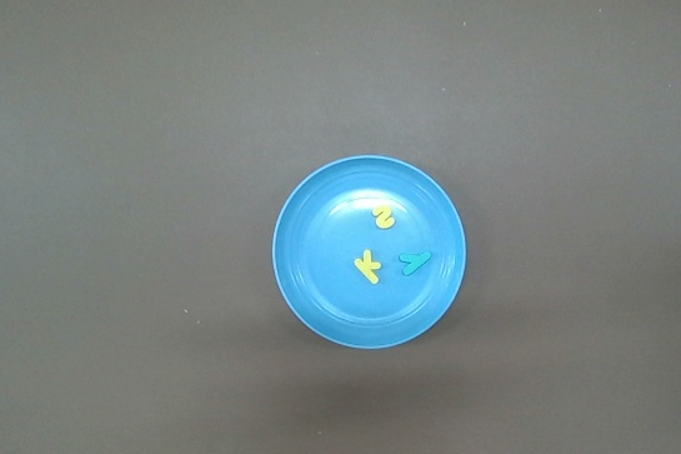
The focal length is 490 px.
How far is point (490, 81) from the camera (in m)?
0.49
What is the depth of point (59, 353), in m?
0.54
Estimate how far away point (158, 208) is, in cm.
50.8
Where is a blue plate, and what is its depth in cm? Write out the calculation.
Location: (369, 237)
Edge pixels: (273, 252), (465, 252)
Span in pixels = 465 - 273 = 192 px
Real span ≈ 19.7 cm
Distance from the camera = focal length × real span / span in pixels = 490 × 19.7 / 192 = 50.3 cm
